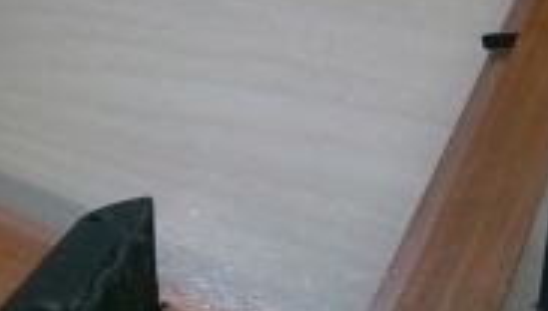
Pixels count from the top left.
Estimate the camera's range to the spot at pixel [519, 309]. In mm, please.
155 mm or so.

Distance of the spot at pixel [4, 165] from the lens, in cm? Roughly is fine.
It's roughly 22 cm from the lens.

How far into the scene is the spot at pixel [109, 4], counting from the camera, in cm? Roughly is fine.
24 cm.

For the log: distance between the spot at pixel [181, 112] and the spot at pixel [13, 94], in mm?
That's roughly 68 mm.

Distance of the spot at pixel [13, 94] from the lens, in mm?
I'd say 234 mm.

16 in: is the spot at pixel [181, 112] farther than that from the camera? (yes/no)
No

